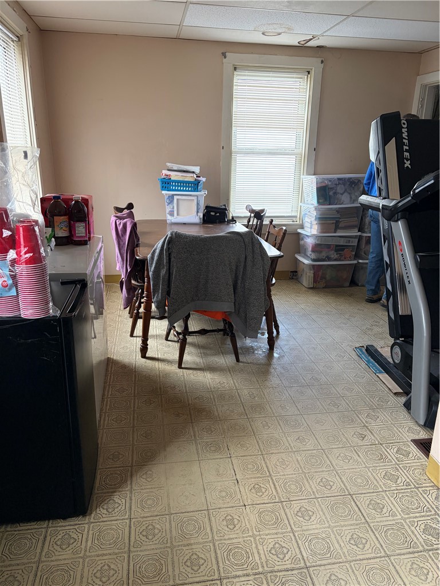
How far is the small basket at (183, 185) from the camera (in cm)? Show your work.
Opposite edges: (159, 184), (202, 187)
Real size ≈ 40.0 cm
Apparent size = √((202 - 159)² + (187 - 184)²) = 43 px
Focal length ≈ 440 px
Distance = focal length · real size / apparent size = 440 · 40.0 / 43 = 409.3 cm
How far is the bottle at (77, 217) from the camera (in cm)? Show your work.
Opposite edges: (76, 195), (80, 245)
Real size ≈ 29.0 cm
Apparent size = √((80 - 76)² + (245 - 195)²) = 50 px
Distance = focal length · real size / apparent size = 440 · 29.0 / 50 = 255.2 cm
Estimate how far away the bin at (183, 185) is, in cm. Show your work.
Opposite edges: (159, 184), (202, 187)
Real size ≈ 40.0 cm
Apparent size = √((202 - 159)² + (187 - 184)²) = 43 px
Distance = focal length · real size / apparent size = 440 · 40.0 / 43 = 409.3 cm
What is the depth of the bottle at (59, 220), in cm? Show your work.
Opposite edges: (55, 195), (61, 245)
Real size ≈ 29.0 cm
Apparent size = √((61 - 55)² + (245 - 195)²) = 50 px
Distance = focal length · real size / apparent size = 440 · 29.0 / 50 = 255.2 cm
